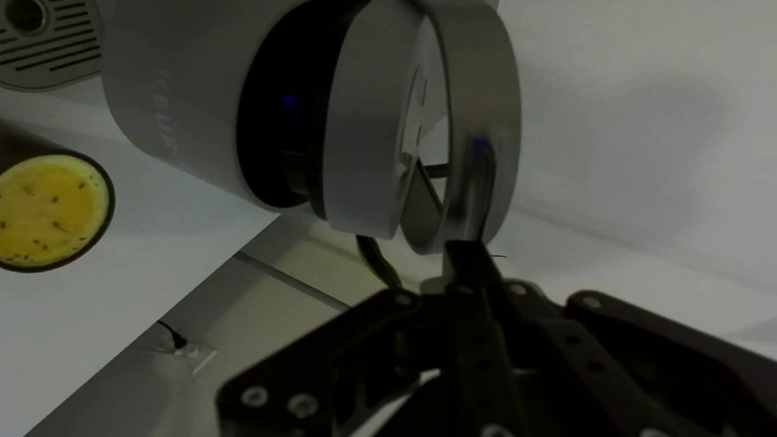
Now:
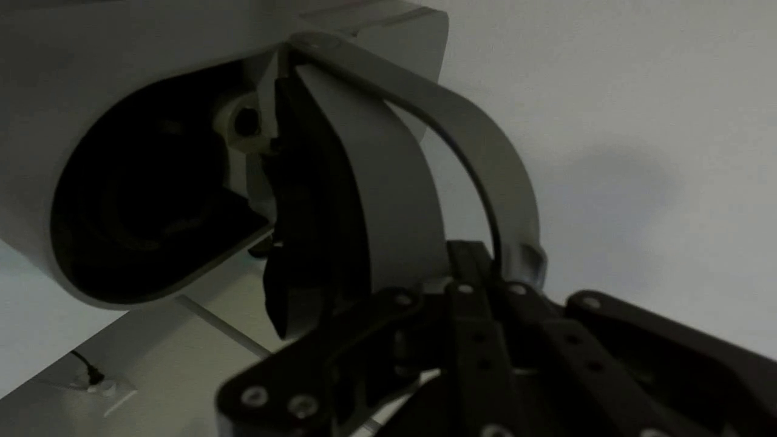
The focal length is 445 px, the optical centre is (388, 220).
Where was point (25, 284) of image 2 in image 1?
[137, 247]
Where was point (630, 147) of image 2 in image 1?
[680, 75]
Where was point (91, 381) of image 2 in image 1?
[176, 345]
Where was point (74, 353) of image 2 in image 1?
[160, 322]
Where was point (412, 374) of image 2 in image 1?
on the gripper
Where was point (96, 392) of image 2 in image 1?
[183, 354]
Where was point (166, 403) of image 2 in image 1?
[244, 361]
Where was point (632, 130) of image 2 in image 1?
[681, 58]
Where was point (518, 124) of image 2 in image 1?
[562, 65]
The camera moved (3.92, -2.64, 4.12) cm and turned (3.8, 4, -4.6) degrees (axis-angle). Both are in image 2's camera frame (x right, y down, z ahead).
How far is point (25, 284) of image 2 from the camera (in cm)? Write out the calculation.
Same point in image 1: (137, 247)
Lens distortion: small
Corrected for the turn = (137, 247) rotated by (-3.8, -4, 4.6) degrees = (90, 256)
Disparity in x = 90 − 25 = 65 px
Pixels from centre = 90 − 388 = -298 px
Depth = (focal length × move right − pixels from centre × move ahead) / disparity = (445 × 3.92 − (-298) × 4.12) / 65 = (1744.4 − (-1227.76)) / 65 = 2972.16 / 65 = 45.7 cm
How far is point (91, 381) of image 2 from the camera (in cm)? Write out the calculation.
Same point in image 1: (176, 345)
Lens distortion: small
Corrected for the turn = (176, 345) rotated by (-3.8, -4, 4.6) degrees = (120, 363)
Disparity in x = 120 − 91 = 29 px
Pixels from centre = 120 − 388 = -268 px
Depth = (focal length × move right − pixels from centre × move ahead) / disparity = (445 × 3.92 − (-268) × 4.12) / 29 = (1744.4 − (-1104.16)) / 29 = 2848.56 / 29 = 98.2 cm
